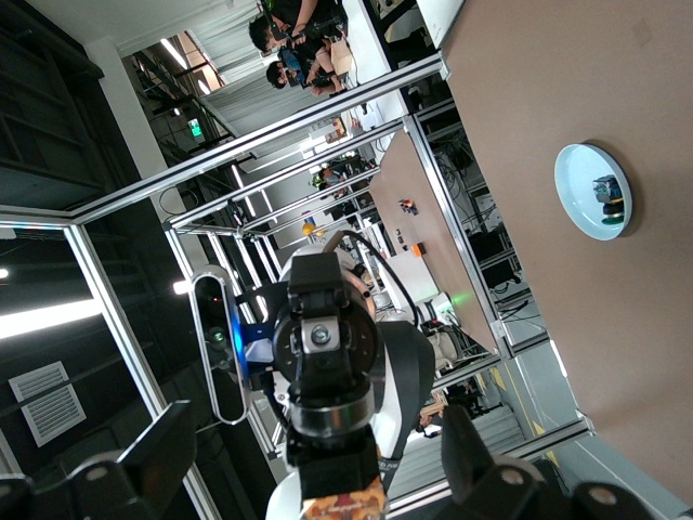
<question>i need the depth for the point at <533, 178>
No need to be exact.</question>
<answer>0.96 metres.</answer>
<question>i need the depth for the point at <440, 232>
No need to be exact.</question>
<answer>2.08 metres.</answer>
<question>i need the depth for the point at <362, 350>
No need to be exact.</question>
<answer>0.29 metres.</answer>
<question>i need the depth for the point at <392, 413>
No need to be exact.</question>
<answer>0.46 metres.</answer>
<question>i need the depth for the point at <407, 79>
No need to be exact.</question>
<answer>1.19 metres.</answer>
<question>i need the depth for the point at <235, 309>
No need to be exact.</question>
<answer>0.31 metres.</answer>
